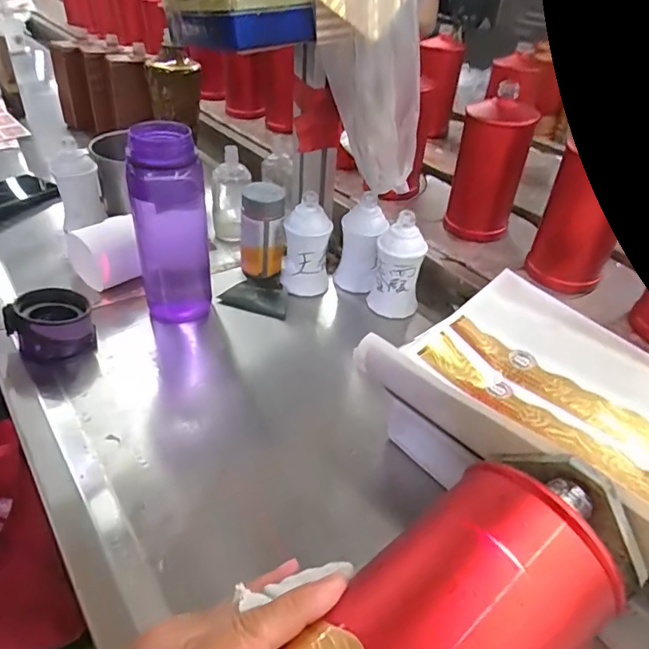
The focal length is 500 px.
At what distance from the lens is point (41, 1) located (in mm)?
2260

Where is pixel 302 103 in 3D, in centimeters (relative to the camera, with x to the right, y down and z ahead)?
(-2.5, -25.3, 57.0)

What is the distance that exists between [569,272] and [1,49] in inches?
43.74

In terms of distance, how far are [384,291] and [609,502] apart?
0.349 meters

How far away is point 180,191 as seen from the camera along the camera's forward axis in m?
0.511

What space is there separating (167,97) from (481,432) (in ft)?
2.561

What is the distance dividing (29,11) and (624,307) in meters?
2.068

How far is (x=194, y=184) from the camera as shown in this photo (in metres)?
0.505

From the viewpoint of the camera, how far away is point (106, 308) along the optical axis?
56.3 centimetres

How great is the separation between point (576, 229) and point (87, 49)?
2.974 ft

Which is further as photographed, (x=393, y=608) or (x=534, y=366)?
(x=534, y=366)

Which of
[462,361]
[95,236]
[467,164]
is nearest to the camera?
[462,361]

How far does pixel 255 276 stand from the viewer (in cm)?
62.1

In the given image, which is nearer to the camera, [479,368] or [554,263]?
[479,368]

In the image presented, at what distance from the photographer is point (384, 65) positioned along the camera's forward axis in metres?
0.460

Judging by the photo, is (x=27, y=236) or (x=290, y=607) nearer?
(x=290, y=607)

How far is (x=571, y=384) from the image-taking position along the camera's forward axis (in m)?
0.438

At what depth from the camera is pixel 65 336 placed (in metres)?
0.470

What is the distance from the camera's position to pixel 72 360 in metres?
0.484

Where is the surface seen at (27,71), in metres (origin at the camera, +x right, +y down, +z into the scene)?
(-0.961, -0.818, 1.608)

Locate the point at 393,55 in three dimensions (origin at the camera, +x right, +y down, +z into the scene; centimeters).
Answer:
(6.3, -24.6, 45.5)

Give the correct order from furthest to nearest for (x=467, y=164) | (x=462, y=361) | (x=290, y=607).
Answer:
(x=467, y=164) → (x=462, y=361) → (x=290, y=607)

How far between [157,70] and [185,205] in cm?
44.0
